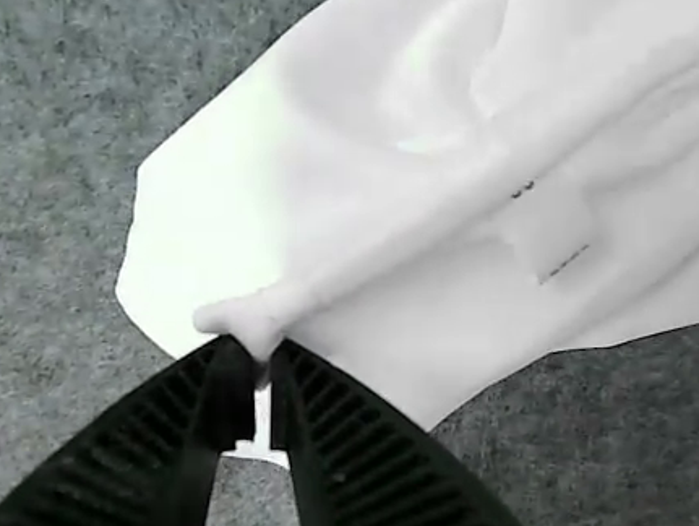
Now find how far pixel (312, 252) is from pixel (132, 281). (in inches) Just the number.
1.9
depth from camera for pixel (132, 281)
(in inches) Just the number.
6.7
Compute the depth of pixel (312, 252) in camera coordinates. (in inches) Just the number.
5.9
